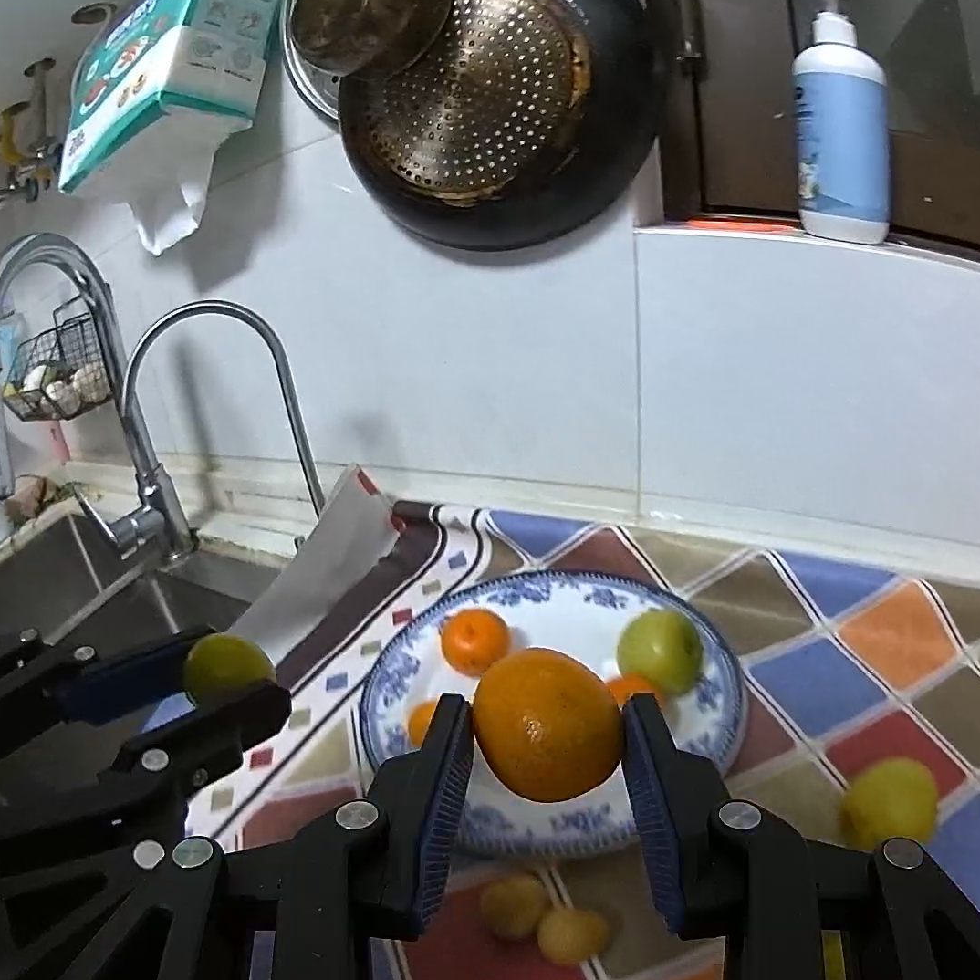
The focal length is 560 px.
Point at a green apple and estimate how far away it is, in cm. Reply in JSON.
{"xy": [662, 648], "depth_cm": 29.3}
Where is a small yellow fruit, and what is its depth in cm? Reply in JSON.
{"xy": [510, 903], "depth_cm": 19.7}
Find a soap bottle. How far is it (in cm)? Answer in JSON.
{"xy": [860, 179], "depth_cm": 23.8}
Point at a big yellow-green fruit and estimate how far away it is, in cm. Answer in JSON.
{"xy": [891, 800], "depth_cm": 19.4}
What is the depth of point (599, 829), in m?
0.23
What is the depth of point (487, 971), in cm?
18.7
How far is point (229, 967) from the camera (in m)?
0.05
